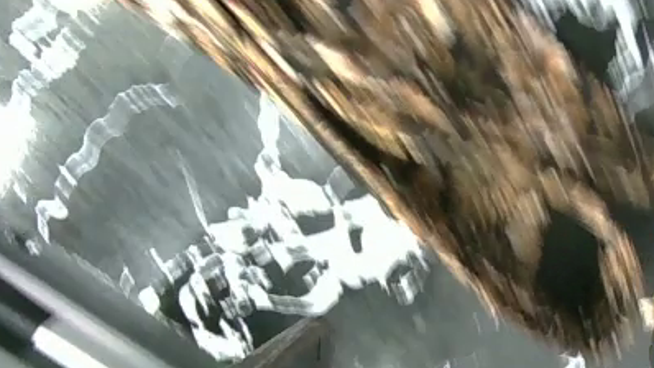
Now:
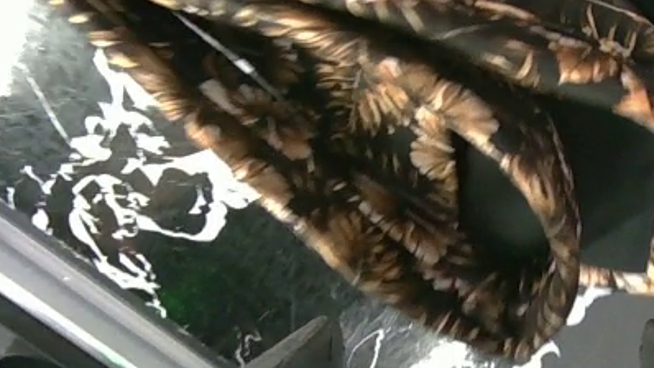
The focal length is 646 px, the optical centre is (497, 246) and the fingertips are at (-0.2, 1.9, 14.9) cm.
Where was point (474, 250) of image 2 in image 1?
[545, 296]
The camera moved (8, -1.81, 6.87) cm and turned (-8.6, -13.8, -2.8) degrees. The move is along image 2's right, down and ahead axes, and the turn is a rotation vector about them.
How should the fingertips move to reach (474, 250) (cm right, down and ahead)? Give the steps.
Same point in image 1: (545, 296)
Lens distortion: small
With the camera's turn undone = (545, 296) rotated by (8.6, 13.8, 2.8) degrees = (707, 205)
Shift in x = 707 − 474 = 233 px
Pixels from centre = 707 − 497 = 210 px
Depth = (focal length × move right − pixels from centre × move ahead) / shift = (646 × 8 − 210 × 6.87) / 233 = (5168 − 1442.7) / 233 = 3725.3 / 233 = 16.0 cm
Right of the camera = (x − centre x) × depth / focal length = (474 − 497) × 16.0 / 646 = -0.6 cm
Down from the camera = (y − centre y) × depth / focal length = (250 − 246) × 16.0 / 646 = 0.1 cm
From the fingertips = (right, down, depth) − fingertips = (-0.6, 0.1, 16.0) − (-0.2, 1.9, 14.9) = (-0.4, -1.8, 1.1) cm
If I closed now, would that point be between the fingertips? no
